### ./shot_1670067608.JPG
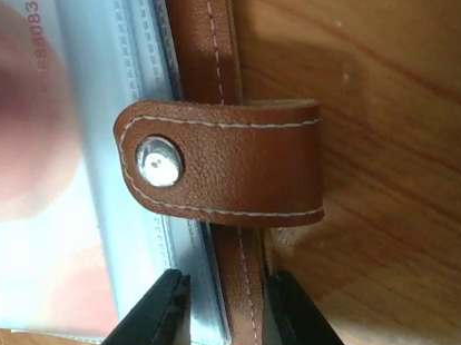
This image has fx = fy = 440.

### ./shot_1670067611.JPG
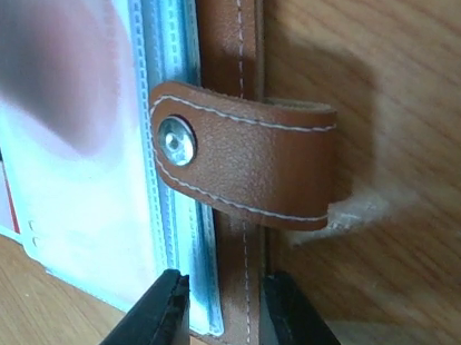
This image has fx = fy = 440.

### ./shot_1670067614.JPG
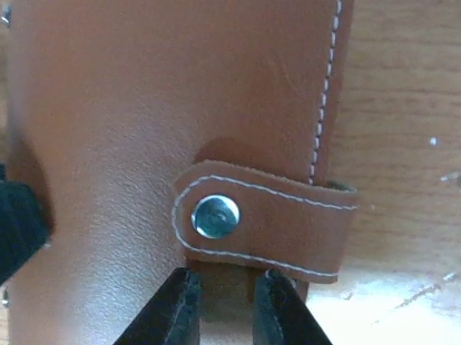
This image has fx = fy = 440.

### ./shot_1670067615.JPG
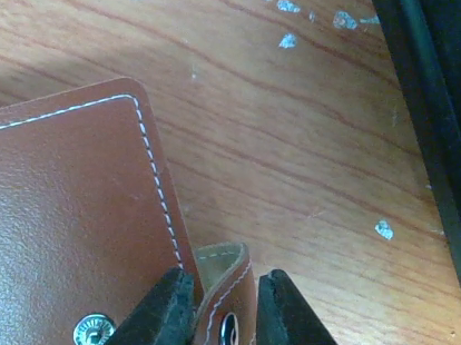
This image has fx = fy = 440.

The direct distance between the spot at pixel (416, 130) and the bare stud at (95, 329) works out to 3.5 inches.
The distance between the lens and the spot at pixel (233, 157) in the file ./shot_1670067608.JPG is 2.9 inches.
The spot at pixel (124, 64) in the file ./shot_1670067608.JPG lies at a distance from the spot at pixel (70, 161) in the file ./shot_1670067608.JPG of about 1.0 inches.
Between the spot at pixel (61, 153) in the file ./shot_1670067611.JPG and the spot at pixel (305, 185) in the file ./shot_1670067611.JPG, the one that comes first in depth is the spot at pixel (305, 185) in the file ./shot_1670067611.JPG.
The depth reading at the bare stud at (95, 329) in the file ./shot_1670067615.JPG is 4.3 inches.
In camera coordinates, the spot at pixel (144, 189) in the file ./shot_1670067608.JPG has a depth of 3.1 inches.
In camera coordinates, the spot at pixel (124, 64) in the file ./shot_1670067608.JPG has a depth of 3.1 inches.
